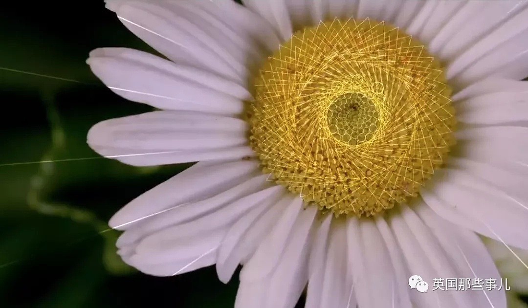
**How far away does the elongated white petal located at (x=175, y=70) sit from the point where this was shot? [centimetres] Tell me briefly.**
The camera sees the elongated white petal located at (x=175, y=70) at a depth of 6.3 cm.

**How far away does the white petal located at (x=170, y=138) sit from the point where this was shot? [centimetres] Tell me briefly.**
The camera sees the white petal located at (x=170, y=138) at a depth of 6.4 cm.

**How far away does the flower disc sit from the point where this was shot? [centimetres] Tell me briefly.**
The camera sees the flower disc at a depth of 6.5 cm.

